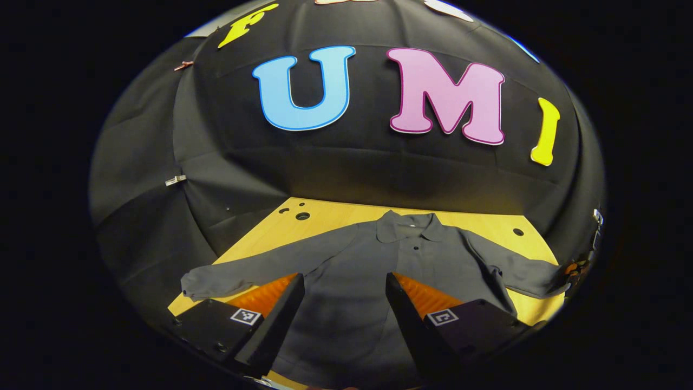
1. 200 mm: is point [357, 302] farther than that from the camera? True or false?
True.
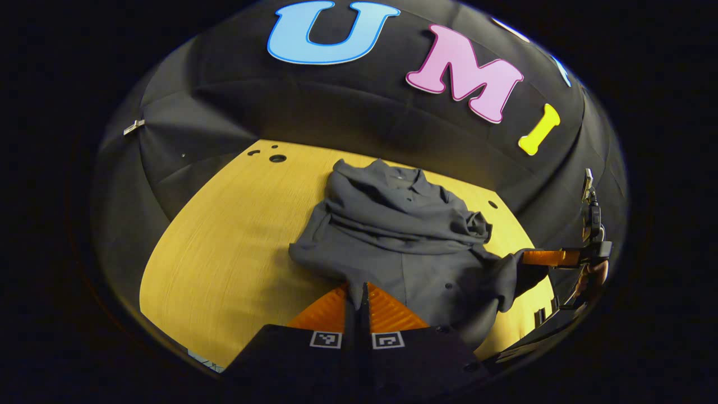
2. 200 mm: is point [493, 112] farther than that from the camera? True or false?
True.
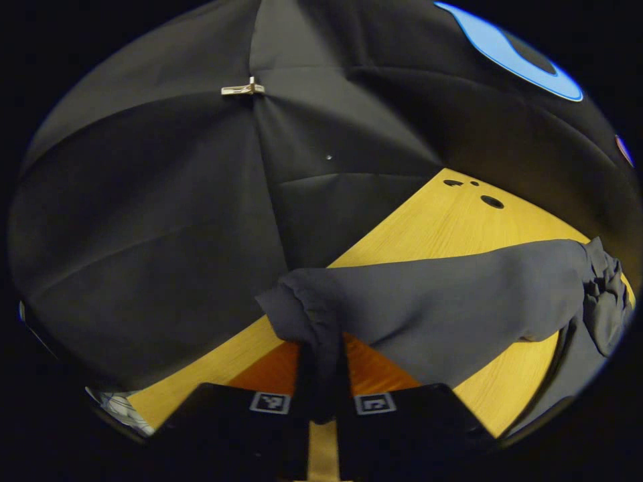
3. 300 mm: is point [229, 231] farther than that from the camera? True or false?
True.
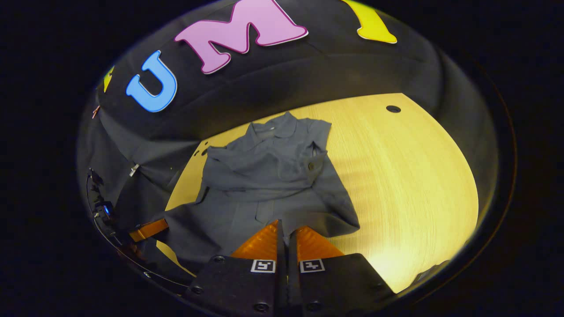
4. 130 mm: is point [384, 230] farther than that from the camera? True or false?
True.
